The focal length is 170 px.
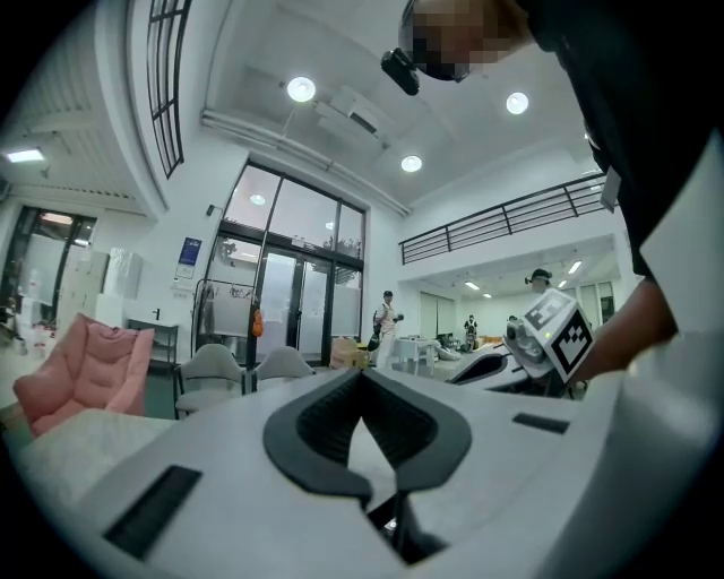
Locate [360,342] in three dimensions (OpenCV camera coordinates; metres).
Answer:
(-0.026, 1.477, 4.510)

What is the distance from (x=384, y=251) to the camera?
504.2cm

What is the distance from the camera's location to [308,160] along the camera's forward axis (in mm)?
3445

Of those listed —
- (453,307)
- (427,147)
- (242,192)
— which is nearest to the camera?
(242,192)

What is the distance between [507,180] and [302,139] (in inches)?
210.99

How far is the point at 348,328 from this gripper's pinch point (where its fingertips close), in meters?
4.403

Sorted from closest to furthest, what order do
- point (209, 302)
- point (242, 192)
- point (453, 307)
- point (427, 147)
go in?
point (209, 302) → point (242, 192) → point (427, 147) → point (453, 307)

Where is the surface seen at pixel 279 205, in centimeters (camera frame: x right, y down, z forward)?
(-184.6, -188.2, 345.4)

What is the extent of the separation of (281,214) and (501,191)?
541.0 cm

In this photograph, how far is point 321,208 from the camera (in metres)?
4.208

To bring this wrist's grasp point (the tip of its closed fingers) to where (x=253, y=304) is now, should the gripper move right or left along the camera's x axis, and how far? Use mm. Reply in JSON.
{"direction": "left", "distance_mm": 2021}

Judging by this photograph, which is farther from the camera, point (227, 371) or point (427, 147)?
point (427, 147)

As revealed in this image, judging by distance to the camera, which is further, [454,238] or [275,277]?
[454,238]

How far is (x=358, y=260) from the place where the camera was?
4.696 metres

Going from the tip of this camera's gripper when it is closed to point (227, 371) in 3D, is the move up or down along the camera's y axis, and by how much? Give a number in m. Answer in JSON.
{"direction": "down", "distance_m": 0.616}

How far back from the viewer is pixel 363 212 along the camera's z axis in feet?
16.808

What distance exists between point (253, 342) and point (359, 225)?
4153mm

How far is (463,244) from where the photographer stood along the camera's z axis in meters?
3.986

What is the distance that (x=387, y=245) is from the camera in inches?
203.70

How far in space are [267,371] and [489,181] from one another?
6.051 m

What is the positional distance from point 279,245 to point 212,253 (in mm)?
1341

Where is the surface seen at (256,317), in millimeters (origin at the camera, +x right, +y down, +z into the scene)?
(-1802, 506, 2647)

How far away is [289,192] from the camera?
3625 millimetres

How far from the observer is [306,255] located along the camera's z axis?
149.30 inches

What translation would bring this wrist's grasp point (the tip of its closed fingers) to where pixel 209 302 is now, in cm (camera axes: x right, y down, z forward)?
(-259.1, 19.8, 224.3)

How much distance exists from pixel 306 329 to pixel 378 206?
422.9cm
